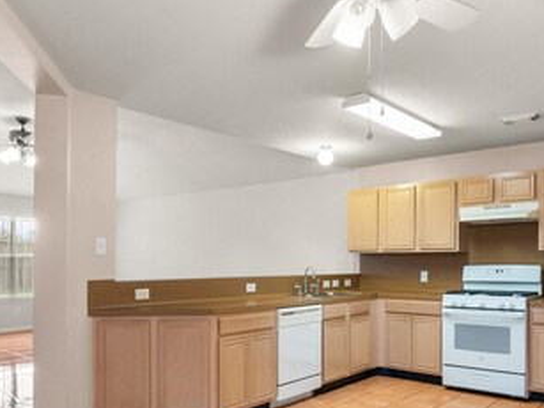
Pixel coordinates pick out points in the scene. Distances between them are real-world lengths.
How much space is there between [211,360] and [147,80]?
6.62 feet

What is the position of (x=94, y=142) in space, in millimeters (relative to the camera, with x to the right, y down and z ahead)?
(-1296, -423, 3648)

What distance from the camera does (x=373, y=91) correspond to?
3.61m

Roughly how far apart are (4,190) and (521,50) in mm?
8035

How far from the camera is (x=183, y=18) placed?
2.57 meters

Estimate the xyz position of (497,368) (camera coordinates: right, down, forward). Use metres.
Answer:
(2.08, 1.53, 4.32)

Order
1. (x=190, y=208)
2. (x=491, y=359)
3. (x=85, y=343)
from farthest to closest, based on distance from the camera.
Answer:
(x=190, y=208)
(x=491, y=359)
(x=85, y=343)

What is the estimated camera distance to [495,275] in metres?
4.89

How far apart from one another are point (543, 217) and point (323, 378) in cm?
255

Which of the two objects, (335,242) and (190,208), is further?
(190,208)

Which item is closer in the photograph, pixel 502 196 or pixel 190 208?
pixel 502 196

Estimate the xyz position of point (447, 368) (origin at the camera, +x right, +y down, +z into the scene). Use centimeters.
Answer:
(173, 163, 462)

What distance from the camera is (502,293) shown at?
15.5ft

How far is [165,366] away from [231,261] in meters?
4.48

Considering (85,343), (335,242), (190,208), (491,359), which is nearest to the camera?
(85,343)

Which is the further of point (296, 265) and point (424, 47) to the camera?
point (296, 265)

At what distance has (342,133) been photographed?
4.72 m

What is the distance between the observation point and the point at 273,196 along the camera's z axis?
7402 mm

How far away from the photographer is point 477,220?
482cm

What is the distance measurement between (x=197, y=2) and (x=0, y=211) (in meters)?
7.55

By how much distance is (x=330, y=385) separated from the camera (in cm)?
467

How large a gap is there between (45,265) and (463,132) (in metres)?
3.71

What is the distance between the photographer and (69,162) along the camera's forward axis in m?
3.46
